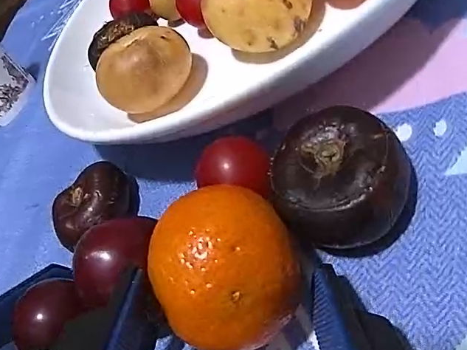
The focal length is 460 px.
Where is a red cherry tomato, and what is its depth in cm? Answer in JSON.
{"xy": [232, 159], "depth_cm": 14.3}
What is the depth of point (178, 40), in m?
0.189
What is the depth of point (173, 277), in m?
0.109
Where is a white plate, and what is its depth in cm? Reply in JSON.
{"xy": [245, 86], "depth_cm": 13.4}
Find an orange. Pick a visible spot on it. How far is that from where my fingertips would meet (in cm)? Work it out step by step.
Where the fingertips would meet: at (233, 287), depth ≈ 12.9 cm
Orange: at (224, 269), depth ≈ 10.4 cm
Ahead = object depth - fingertip depth = 10.4 - 12.9 = -2.5 cm
Right of the fingertips ≈ -0.2 cm
Down from the fingertips ≈ -1.1 cm
Total distance = sqrt(ahead^2 + right^2 + down^2) = sqrt((-2.5)^2 + (-0.2)^2 + (-1.1)^2) = 2.7 cm
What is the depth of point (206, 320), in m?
0.106
